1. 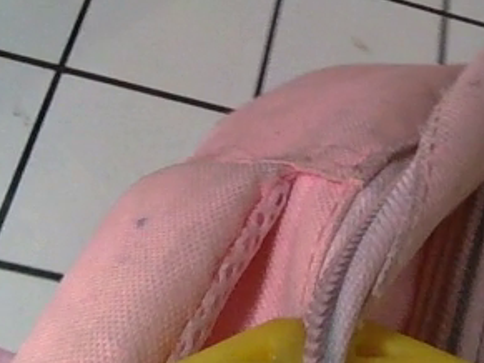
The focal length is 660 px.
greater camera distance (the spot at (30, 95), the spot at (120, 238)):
The spot at (30, 95).
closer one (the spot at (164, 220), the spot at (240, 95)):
The spot at (164, 220).
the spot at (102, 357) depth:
10.1 centimeters.
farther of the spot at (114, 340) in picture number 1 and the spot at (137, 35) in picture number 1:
The spot at (137, 35) in picture number 1.
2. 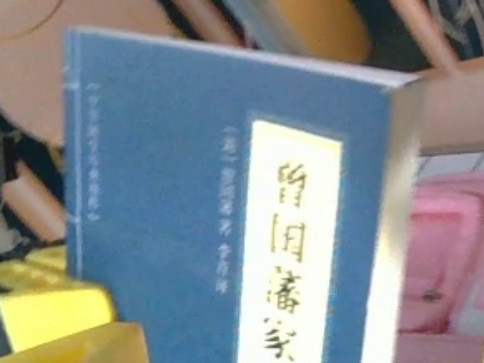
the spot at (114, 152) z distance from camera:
22.4 centimeters.
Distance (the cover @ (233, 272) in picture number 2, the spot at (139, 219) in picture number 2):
4.3 centimeters.
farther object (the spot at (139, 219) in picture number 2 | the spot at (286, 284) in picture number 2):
The spot at (139, 219) in picture number 2.
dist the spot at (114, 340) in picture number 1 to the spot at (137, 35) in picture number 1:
26.8 centimeters.
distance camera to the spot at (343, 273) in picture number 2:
17.0 centimeters.
